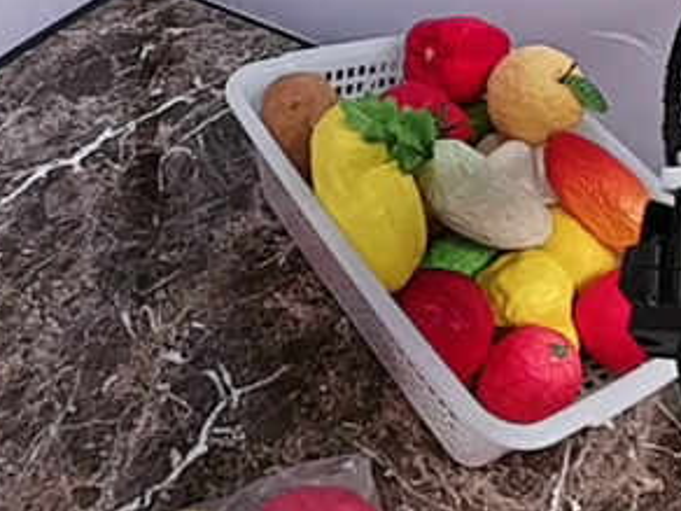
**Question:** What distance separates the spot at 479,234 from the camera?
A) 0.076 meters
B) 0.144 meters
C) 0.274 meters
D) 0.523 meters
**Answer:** D

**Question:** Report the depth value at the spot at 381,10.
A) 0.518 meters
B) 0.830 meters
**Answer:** B

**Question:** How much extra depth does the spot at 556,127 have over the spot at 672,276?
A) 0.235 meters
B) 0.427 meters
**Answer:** B

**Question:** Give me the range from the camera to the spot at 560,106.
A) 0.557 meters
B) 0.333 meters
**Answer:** A

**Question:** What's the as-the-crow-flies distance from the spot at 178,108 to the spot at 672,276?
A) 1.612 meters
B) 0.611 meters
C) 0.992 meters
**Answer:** B

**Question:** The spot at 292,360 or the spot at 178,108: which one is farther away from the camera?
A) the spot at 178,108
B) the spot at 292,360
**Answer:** A

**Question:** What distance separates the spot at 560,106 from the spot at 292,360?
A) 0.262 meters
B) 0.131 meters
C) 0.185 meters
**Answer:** A

